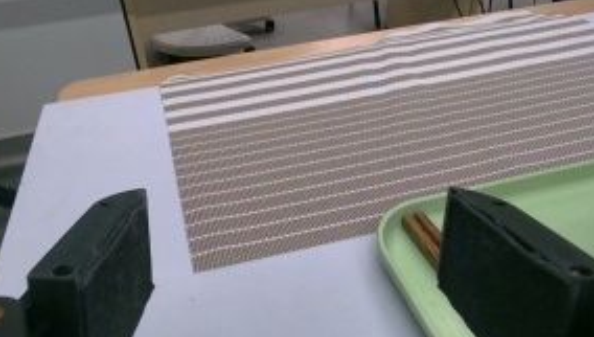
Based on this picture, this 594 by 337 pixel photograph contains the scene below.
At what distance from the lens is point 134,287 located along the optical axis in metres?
0.087

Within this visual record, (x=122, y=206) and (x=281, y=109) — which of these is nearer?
(x=122, y=206)

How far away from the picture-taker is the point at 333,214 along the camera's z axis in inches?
10.73

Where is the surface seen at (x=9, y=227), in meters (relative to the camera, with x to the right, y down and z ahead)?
(-0.181, 0.037, 0.265)

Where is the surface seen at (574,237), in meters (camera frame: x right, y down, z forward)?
(0.145, 0.037, 0.253)

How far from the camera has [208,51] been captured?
1.856m

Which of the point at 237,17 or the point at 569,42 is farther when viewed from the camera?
the point at 237,17

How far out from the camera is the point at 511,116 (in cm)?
36.2

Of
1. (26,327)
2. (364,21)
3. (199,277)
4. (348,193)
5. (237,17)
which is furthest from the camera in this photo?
(364,21)

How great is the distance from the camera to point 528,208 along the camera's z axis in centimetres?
27.2

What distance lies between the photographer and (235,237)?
0.844 feet

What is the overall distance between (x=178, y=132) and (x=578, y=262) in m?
0.312

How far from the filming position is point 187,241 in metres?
0.254

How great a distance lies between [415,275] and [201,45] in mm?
1754

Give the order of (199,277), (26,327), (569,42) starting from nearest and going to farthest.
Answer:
(26,327) < (199,277) < (569,42)

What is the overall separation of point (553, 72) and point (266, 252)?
1.055ft

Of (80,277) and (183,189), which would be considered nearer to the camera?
(80,277)

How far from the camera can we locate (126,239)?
8.2 cm

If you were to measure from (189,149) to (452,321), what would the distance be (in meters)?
0.211

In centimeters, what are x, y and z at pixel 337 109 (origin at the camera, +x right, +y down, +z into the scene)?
(3.2, -4.7, 37.5)

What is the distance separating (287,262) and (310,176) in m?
0.077

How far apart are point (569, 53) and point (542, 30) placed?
0.056 metres

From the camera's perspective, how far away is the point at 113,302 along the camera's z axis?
7.6 centimetres
